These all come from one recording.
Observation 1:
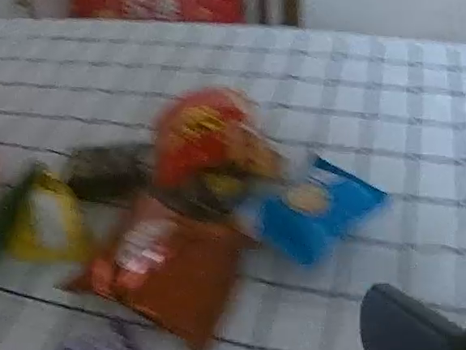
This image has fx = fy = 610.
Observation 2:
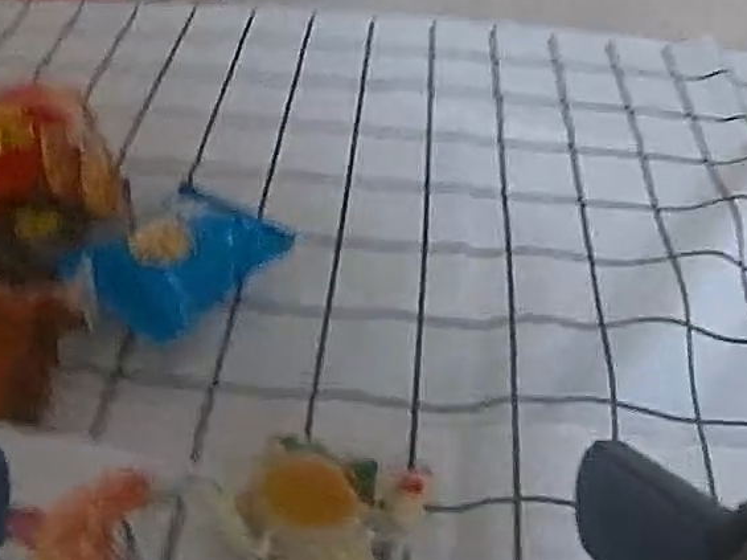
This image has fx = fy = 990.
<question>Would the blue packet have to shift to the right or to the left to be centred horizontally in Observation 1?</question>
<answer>Left.</answer>
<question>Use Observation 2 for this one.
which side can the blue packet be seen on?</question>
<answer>Left.</answer>
